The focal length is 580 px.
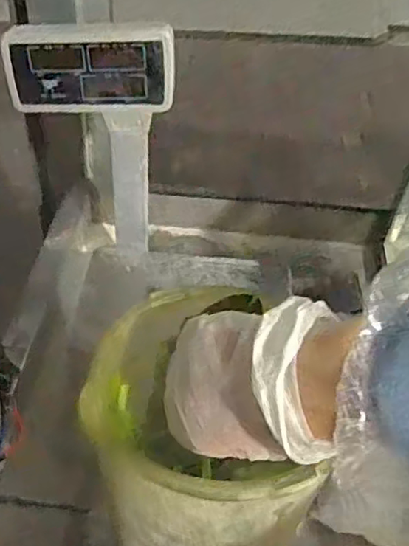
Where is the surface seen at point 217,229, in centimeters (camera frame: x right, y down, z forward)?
(2.0, -7.9, 118.0)

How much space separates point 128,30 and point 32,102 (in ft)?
0.515

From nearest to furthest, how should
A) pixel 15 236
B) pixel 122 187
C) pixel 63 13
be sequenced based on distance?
pixel 122 187 → pixel 63 13 → pixel 15 236

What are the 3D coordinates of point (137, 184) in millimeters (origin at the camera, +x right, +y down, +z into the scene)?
(-103, -128, 895)

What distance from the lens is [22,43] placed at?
781 mm

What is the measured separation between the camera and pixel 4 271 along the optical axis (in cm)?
259.4

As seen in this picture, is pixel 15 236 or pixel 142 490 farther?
pixel 15 236

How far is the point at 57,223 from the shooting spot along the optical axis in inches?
42.24

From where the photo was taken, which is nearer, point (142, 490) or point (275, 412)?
point (275, 412)

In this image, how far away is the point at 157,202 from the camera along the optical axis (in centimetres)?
118.2

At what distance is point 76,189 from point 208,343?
3.005ft

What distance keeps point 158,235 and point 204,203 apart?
107mm

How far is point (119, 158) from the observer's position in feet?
2.850

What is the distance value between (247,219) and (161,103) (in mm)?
417

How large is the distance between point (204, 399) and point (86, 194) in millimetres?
929

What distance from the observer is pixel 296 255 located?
1.205m

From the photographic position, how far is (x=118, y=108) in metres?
0.823

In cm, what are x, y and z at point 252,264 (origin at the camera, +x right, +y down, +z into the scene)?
(6.9, -0.8, 92.6)

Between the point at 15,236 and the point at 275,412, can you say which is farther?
the point at 15,236

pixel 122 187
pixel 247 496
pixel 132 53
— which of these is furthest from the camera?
pixel 122 187

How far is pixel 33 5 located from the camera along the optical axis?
3.378 feet

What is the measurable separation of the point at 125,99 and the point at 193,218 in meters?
0.385

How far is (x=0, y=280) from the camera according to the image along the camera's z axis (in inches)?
94.93
